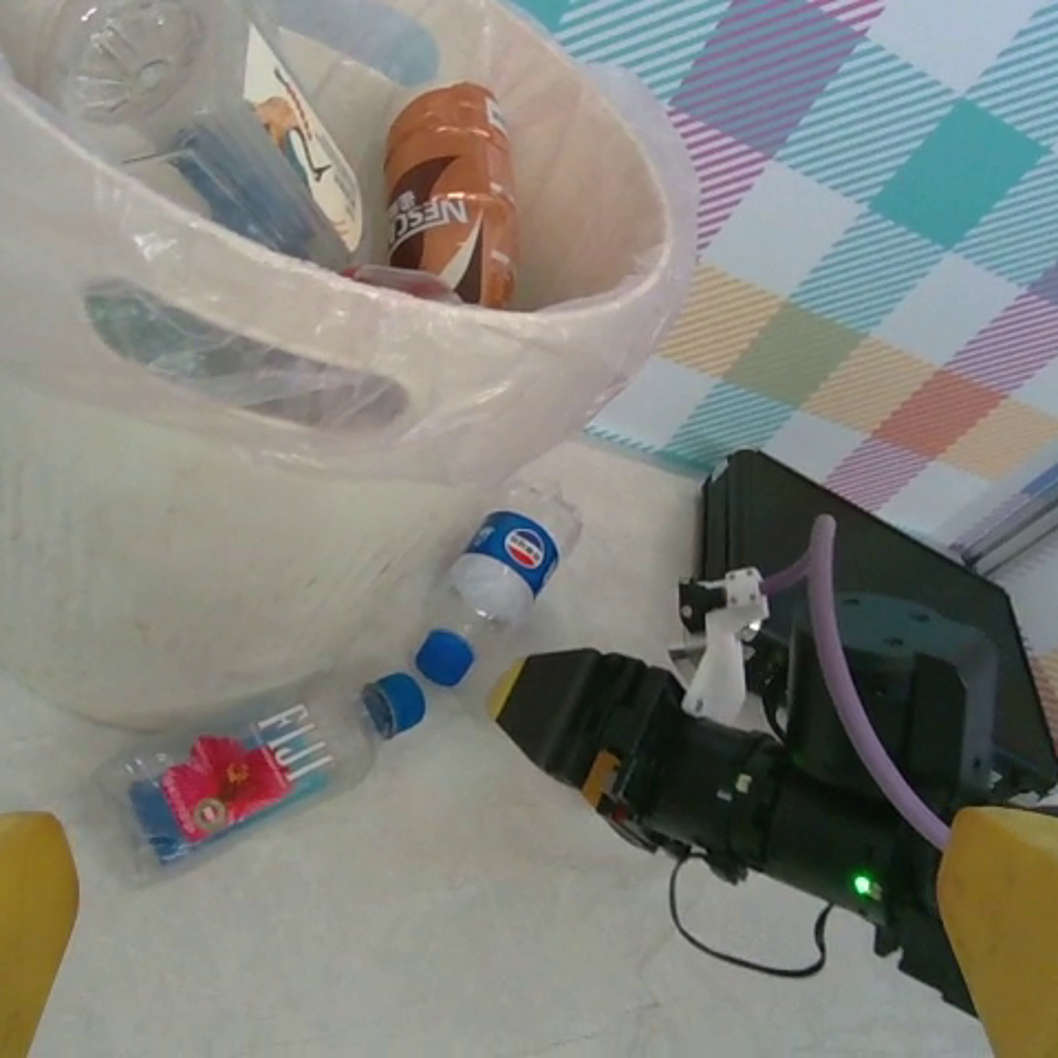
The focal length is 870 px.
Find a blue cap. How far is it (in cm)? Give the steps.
Position in the image: (395, 704)
Endpoints: (370, 716), (422, 690)
Size in pixels = √((422 - 370)² + (716 - 690)²) = 58 px
Physical size ≈ 2.9 cm
Depth = focal length × physical size / size in pixels = 870 × 2.9 / 58 = 43.5 cm
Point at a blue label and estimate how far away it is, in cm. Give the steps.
Position in the image: (508, 538)
Endpoints: (482, 526), (554, 569)
Size in pixels = √((554 - 482)² + (569 - 526)²) = 84 px
Physical size ≈ 5.2 cm
Depth = focal length × physical size / size in pixels = 870 × 5.2 / 84 = 53.9 cm
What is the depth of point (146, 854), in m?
0.389
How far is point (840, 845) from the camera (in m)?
0.334
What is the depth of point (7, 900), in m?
0.081
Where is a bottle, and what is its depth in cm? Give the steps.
Position in the image: (490, 589)
Endpoints: (457, 561), (528, 609)
Size in pixels = √((528 - 457)² + (609 - 561)²) = 86 px
Physical size ≈ 5.2 cm
Depth = focal length × physical size / size in pixels = 870 × 5.2 / 86 = 52.6 cm
